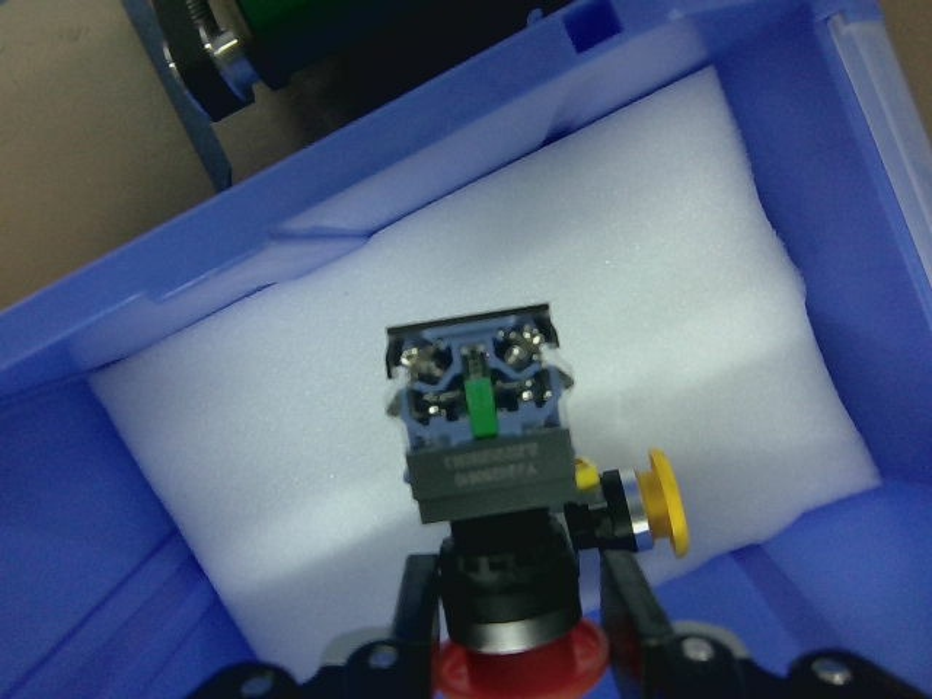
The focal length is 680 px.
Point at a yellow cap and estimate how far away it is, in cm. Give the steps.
Location: (658, 487)
Endpoints: (646, 508), (681, 499)
Span in pixels = √((681 - 646)² + (508 - 499)²) = 36 px
Actual span ≈ 1.2 cm
Distance from the camera = focal length × actual span / span in pixels = 680 × 1.2 / 36 = 22.7 cm
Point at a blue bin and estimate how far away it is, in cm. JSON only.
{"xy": [111, 612], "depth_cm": 22.7}
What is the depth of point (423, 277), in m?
0.25
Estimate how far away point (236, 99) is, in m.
0.21
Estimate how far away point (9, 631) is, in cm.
19.2
